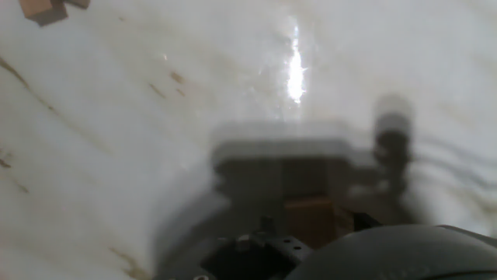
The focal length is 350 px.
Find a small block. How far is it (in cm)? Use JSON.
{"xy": [45, 12], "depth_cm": 24.7}
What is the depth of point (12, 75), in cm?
24.9
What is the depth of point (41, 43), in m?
0.248
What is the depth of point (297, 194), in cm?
25.2
